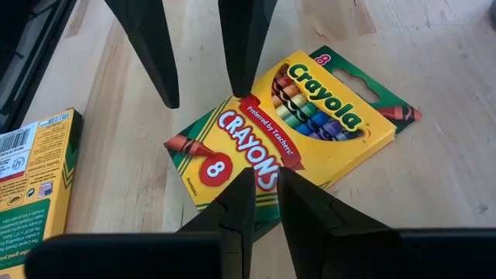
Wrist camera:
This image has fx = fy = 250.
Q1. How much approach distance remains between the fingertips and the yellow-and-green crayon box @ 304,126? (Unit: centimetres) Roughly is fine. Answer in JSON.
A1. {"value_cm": 2}

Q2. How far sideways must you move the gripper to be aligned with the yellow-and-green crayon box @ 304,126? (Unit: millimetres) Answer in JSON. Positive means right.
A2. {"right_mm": 17}

